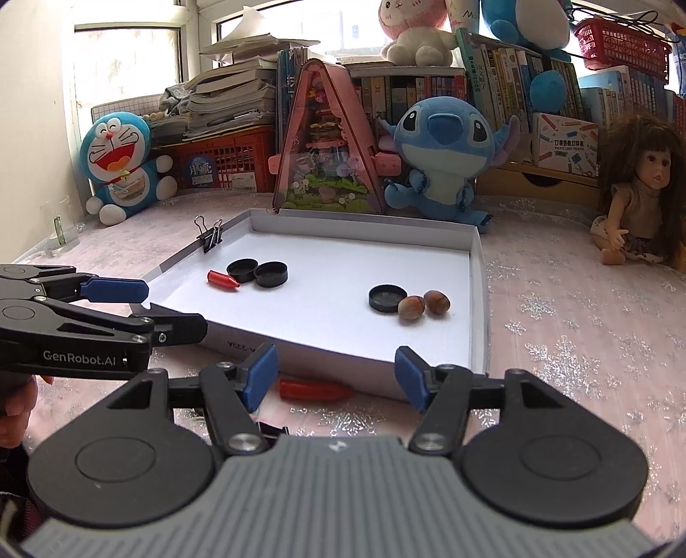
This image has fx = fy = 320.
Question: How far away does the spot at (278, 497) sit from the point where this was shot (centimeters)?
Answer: It's 4 cm away.

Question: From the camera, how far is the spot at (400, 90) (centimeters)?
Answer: It's roughly 52 cm from the lens.

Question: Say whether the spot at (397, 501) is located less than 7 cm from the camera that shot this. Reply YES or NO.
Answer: YES

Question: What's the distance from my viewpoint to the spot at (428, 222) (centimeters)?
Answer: Maybe 36 cm.

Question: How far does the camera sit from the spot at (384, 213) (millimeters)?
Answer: The spot at (384, 213) sits about 484 mm away.

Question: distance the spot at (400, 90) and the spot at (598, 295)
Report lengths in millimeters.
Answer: roughly 475 mm

